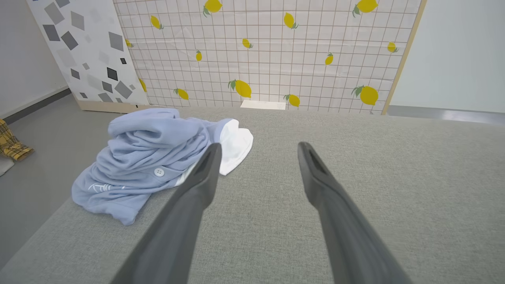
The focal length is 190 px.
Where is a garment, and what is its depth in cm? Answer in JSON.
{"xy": [160, 142], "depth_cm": 21.2}
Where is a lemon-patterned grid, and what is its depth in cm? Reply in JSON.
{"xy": [209, 43], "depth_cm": 85.5}
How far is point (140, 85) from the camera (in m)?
1.048
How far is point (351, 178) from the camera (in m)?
0.263
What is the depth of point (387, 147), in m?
0.315
